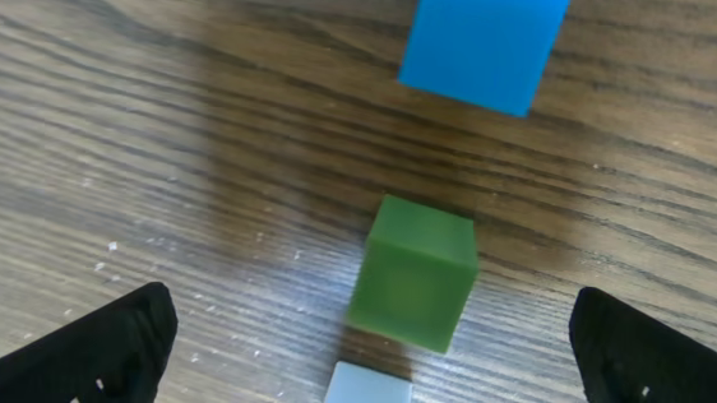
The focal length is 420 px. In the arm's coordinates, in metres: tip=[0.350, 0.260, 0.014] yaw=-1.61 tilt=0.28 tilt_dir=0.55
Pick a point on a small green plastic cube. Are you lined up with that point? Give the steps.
Small green plastic cube: pixel (420, 263)
Going straight down, the gripper lands at: (370, 305)
Error right in the picture ≈ 0.011 m
Error up in the picture ≈ 0.013 m
Picture right, in the arm's axes = (cos(yaw), sin(yaw)) = (cos(-1.61), sin(-1.61)) = (-0.039, -0.999)
Picture up, in the arm's axes = (-sin(yaw), cos(yaw)) = (0.999, -0.039)
Move = error right · picture right + error up · picture up = 0.011 · (-0.039, -0.999) + 0.013 · (0.999, -0.039) = (0.013, -0.011) m
New position = tip + move = (0.350, 0.260) + (0.013, -0.011) = (0.363, 0.249) m
Distance to move = √(0.013² + (-0.011)²) = 0.017 m
Lined up (within 0.02 m)? 0.017 < 0.02, so yes
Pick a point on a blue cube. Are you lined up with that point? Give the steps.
Blue cube: pixel (494, 0)
Going straight down, the gripper lands at: (370, 305)
Error right in the picture ≈ 0.021 m
Error up in the picture ≈ 0.068 m
Picture right, in the arm's axes = (cos(yaw), sin(yaw)) = (cos(-1.61), sin(-1.61)) = (-0.039, -0.999)
Picture up, in the arm's axes = (-sin(yaw), cos(yaw)) = (0.999, -0.039)
Move = error right · picture right + error up · picture up = 0.021 · (-0.039, -0.999) + 0.068 · (0.999, -0.039) = (0.067, -0.024) m
New position = tip + move = (0.350, 0.260) + (0.067, -0.024) = (0.417, 0.236) m
Distance to move = √(0.067² + (-0.024)²) = 0.071 m
Lined up (within 0.02 m)? 0.071 ≥ 0.02, so no
